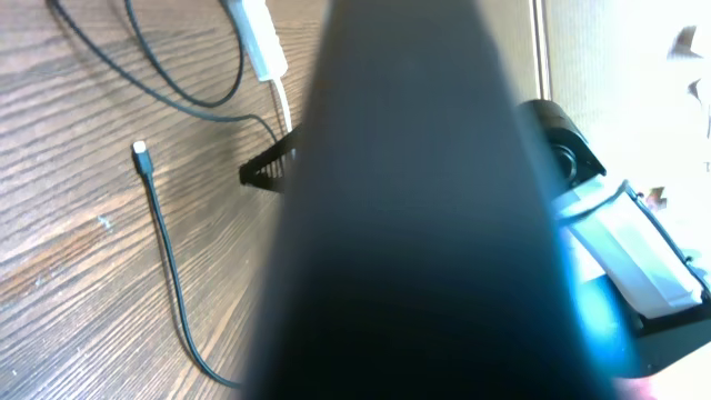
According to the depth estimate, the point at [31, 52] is 9.7 inches from the camera.
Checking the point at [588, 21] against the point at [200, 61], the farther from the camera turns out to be the point at [588, 21].
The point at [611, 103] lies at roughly 32.0 inches from the camera.
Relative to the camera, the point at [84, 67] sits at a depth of 11.0 inches.
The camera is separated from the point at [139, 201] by 12.1 inches.
